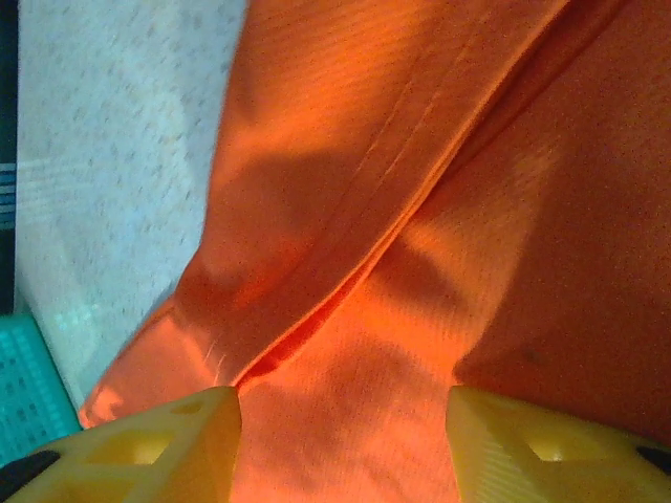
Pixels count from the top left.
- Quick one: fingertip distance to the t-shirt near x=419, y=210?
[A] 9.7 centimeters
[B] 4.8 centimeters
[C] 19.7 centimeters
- B
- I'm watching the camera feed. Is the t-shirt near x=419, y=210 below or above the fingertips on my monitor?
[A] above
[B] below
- A
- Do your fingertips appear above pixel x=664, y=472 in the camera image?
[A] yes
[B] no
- A
